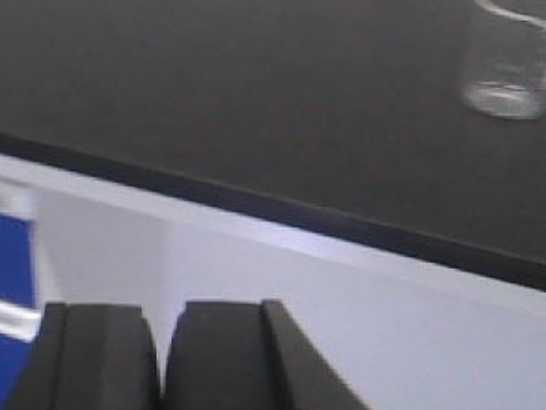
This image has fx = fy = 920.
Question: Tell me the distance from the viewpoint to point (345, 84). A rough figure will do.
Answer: About 83 cm

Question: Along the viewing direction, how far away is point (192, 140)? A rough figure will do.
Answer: About 73 cm

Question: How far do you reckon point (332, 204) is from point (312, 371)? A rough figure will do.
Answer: About 57 cm

